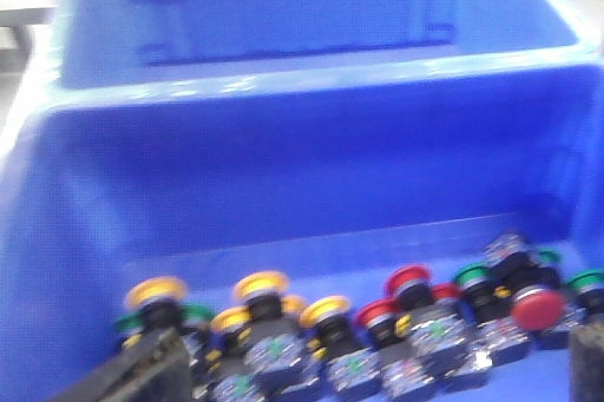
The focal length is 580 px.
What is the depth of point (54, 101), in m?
0.387
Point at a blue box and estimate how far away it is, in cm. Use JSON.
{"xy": [126, 30], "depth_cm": 63.1}
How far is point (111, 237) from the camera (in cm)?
46.3
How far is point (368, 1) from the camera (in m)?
0.703
